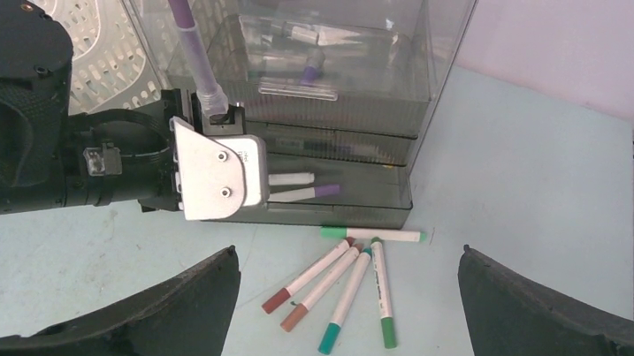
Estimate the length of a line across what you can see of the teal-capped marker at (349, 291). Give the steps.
Real size ≈ 12.0 cm
Endpoints: (323, 352), (368, 248)
Apparent size = √((368 - 323)² + (352 - 248)²) = 113 px
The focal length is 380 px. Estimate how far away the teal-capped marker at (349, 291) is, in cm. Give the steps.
Distance from the camera = focal length × real size / apparent size = 380 × 12.0 / 113 = 40.4 cm
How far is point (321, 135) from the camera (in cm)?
39.6
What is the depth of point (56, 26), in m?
0.17
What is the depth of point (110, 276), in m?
0.40
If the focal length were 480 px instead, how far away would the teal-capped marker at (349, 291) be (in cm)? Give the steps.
Distance from the camera = focal length × real size / apparent size = 480 × 12.0 / 113 = 51.0 cm
